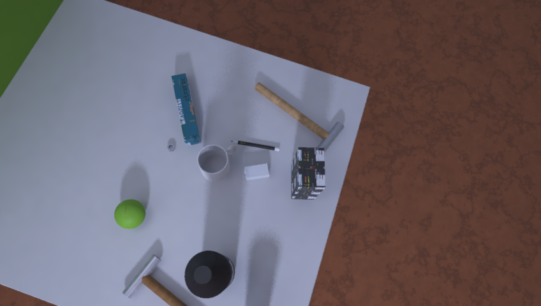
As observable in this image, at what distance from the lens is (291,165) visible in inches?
39.78

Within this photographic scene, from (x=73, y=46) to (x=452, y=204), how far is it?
181.8 cm

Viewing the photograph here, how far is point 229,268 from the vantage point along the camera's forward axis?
69.9cm

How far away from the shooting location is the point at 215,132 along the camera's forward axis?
40.55 inches

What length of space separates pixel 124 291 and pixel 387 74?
176.7 cm

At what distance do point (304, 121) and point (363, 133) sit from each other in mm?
1007

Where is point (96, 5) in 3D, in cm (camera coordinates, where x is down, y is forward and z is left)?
(-46.8, 113.8, 55.3)

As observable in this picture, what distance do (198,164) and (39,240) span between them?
0.452 meters

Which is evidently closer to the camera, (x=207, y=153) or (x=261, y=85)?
(x=207, y=153)

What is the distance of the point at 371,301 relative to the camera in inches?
66.60

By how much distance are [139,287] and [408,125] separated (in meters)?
1.616

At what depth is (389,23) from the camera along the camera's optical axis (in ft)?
7.150

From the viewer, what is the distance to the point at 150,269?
88.6 cm

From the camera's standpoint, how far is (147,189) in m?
0.970

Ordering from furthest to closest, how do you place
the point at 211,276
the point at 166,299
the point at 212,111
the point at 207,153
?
the point at 212,111 → the point at 207,153 → the point at 166,299 → the point at 211,276

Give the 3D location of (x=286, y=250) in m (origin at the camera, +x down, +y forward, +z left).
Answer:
(0.257, 0.941, -0.043)

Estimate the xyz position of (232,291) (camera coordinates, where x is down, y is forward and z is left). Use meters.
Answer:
(0.348, 0.904, 0.096)

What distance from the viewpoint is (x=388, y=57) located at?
2.107 metres

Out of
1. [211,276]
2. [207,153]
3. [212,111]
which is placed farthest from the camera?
[212,111]

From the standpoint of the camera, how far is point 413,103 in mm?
2023

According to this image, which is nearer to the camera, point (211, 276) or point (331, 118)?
point (211, 276)

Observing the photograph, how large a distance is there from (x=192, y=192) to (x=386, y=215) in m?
1.181

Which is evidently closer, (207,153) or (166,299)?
(166,299)
